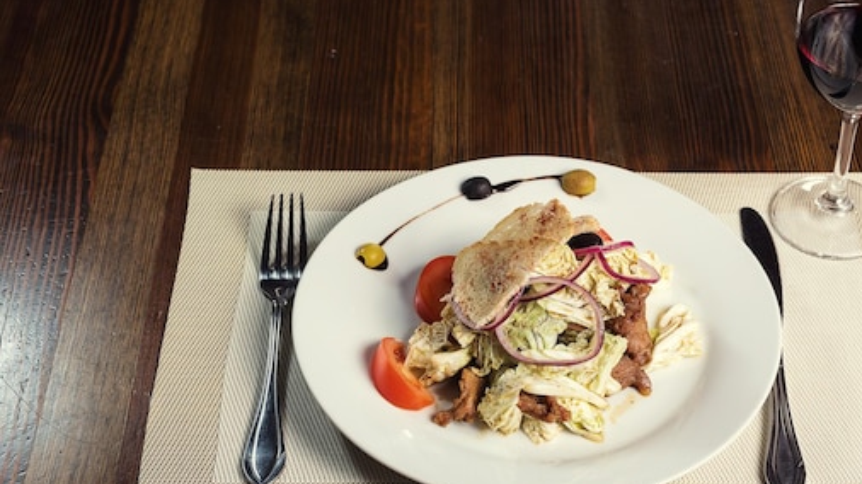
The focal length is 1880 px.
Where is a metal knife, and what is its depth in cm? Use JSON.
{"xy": [782, 432], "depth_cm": 102.9}
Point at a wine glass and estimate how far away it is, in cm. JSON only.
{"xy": [859, 63], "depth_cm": 106.5}
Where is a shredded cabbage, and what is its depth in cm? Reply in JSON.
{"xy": [554, 343], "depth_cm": 99.8}
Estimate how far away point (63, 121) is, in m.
1.265
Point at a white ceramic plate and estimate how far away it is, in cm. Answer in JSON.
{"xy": [515, 460], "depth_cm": 97.5}
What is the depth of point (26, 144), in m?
1.246
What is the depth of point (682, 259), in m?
1.085
